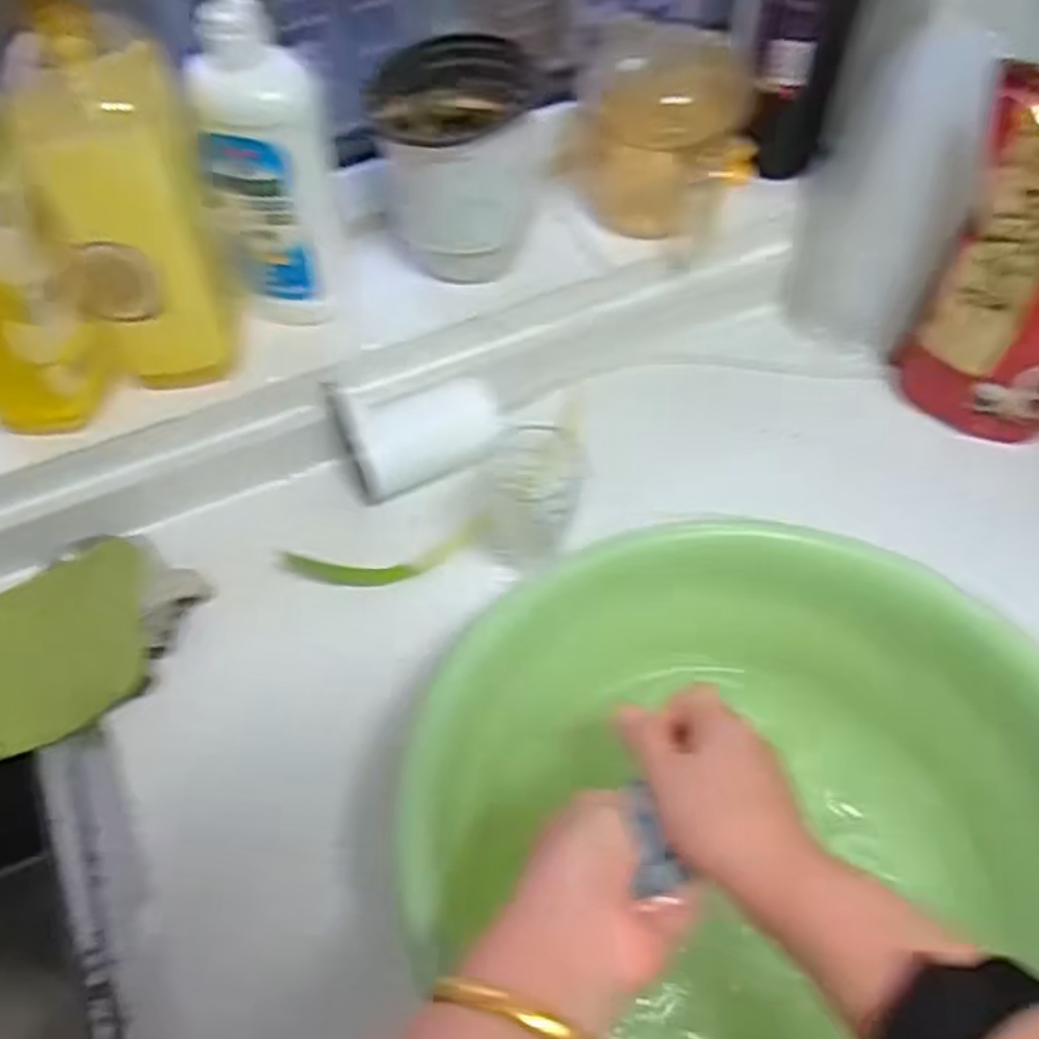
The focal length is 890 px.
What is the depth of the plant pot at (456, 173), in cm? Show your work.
Edge pixels: (456, 33), (456, 283)
Actual span ≈ 18.7 cm
Span in pixels = 283 - 33 = 250 px
Depth = focal length · actual span / span in pixels = 890 · 18.7 / 250 = 66.6 cm
